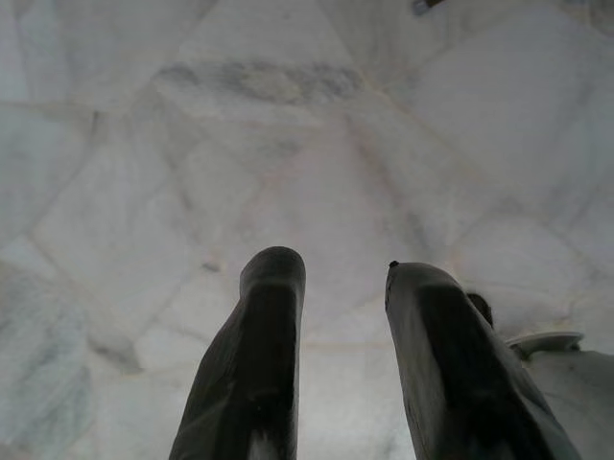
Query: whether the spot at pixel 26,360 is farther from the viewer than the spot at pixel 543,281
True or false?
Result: True.
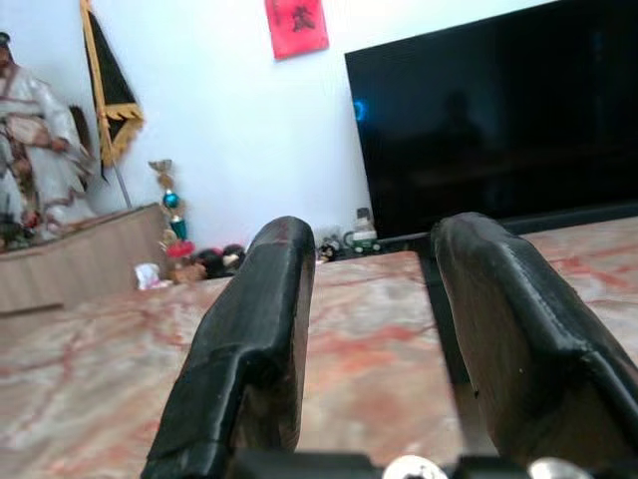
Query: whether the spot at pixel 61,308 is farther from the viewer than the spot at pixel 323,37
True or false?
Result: False.
